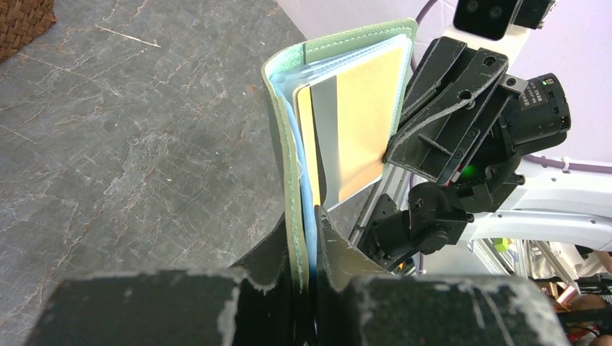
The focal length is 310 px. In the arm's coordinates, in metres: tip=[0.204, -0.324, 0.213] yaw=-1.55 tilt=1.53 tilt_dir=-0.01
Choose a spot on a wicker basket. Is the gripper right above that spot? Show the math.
Wicker basket: pixel (24, 18)
Going straight down, the gripper lands at: (168, 300)
Offset right in the image ≈ -0.187 m
Offset up in the image ≈ 0.192 m
Image right, in the arm's axes = (cos(yaw), sin(yaw)) = (cos(-1.55), sin(-1.55)) = (0.021, -1.000)
Image up, in the arm's axes = (-sin(yaw), cos(yaw)) = (1.000, 0.021)
Move = offset right * image right + offset up * image up = -0.187 * (0.021, -1.000) + 0.192 * (1.000, 0.021) = (0.188, 0.191) m
New position = tip + move = (0.204, -0.324) + (0.188, 0.191) = (0.392, -0.133) m
Length of the move = sqrt(0.188^2 + 0.191^2) = 0.268 m
Lined up (within 0.02 m)? 0.268 >= 0.02, so no
